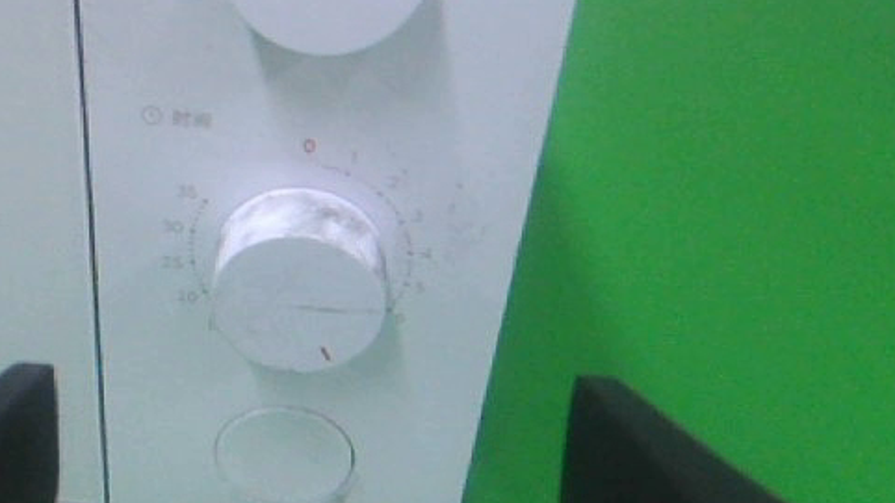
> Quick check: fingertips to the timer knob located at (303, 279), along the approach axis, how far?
It's 6.8 cm.
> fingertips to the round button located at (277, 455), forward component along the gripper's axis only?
9.7 cm or so.
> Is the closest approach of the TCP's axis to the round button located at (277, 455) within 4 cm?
No
